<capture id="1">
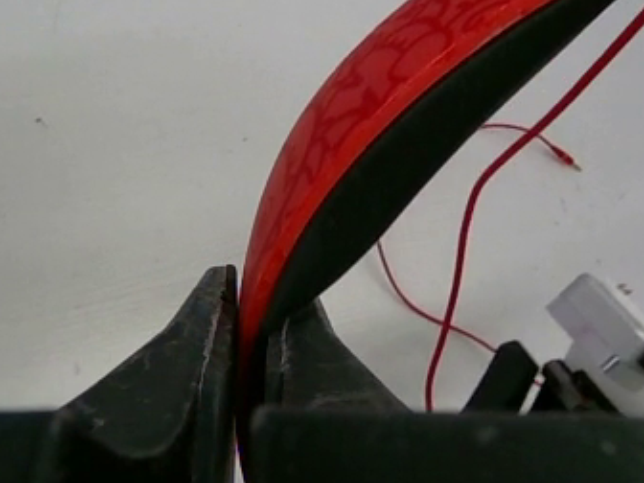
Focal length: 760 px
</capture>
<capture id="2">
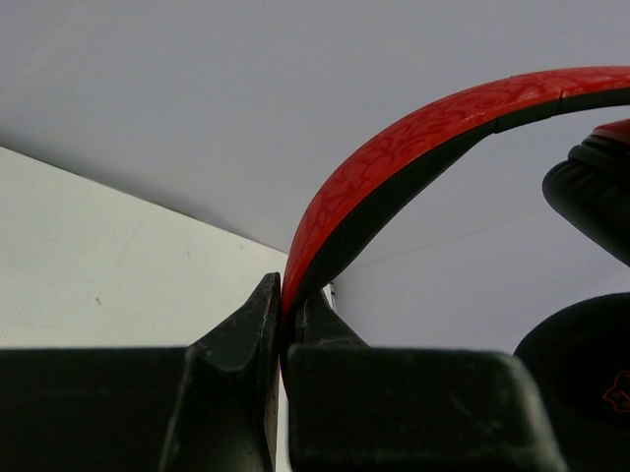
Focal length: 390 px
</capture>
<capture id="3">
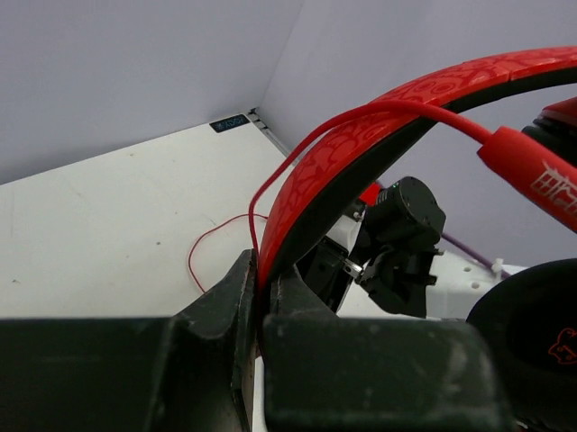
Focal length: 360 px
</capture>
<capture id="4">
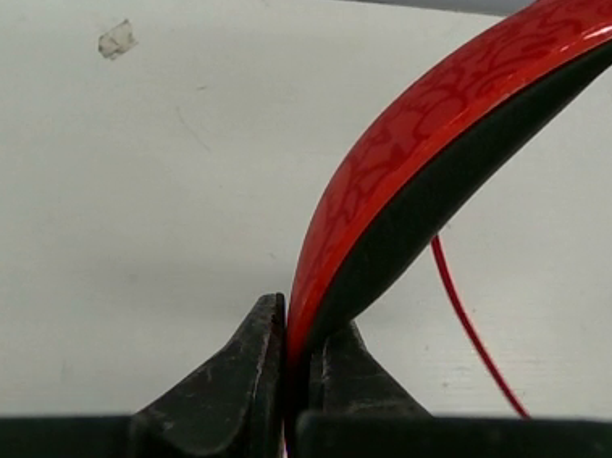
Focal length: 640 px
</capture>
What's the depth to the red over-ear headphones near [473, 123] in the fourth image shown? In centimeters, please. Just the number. 9.5
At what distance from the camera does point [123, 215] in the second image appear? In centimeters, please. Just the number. 56.8
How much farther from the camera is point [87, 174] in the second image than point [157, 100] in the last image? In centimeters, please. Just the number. 10.0
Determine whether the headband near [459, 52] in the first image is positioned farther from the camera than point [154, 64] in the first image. Nope
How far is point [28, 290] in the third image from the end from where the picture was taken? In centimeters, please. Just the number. 43.7
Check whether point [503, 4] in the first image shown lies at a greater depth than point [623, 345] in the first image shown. Nope
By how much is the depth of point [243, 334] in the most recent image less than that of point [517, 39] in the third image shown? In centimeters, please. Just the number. 42.7
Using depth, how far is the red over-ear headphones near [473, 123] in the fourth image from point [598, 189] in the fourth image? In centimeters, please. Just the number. 42.0
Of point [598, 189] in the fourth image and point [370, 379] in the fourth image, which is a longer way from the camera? point [598, 189] in the fourth image
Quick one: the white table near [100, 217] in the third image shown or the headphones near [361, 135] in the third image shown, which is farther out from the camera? white table
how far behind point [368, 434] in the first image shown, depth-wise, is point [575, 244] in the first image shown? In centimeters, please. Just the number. 61.4
